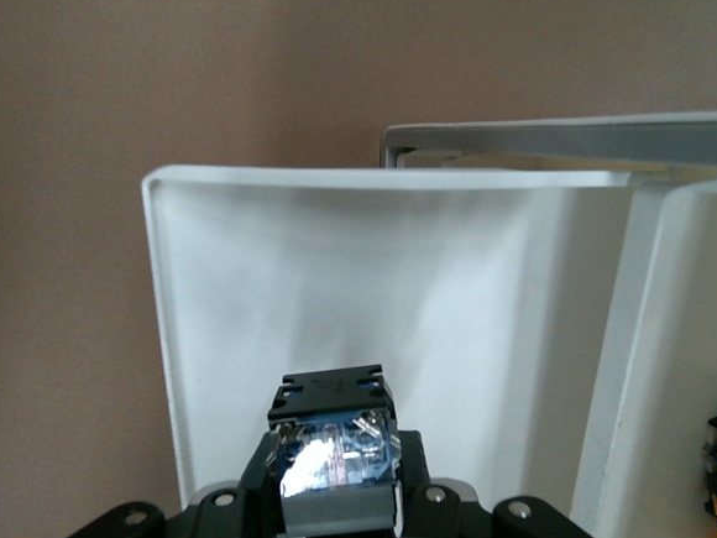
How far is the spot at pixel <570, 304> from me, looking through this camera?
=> 20.3 cm.
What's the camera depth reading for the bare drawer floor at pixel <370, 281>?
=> 21.2 cm.
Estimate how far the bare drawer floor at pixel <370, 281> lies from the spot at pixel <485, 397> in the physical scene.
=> 8.4 cm.
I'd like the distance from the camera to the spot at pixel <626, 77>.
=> 38.4 cm.
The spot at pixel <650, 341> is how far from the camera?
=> 16.0 cm.
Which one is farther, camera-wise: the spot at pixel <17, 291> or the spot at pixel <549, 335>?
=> The spot at pixel <17, 291>.
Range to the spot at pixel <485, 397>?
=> 23.3 cm.
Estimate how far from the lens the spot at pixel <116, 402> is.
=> 32.7 cm.
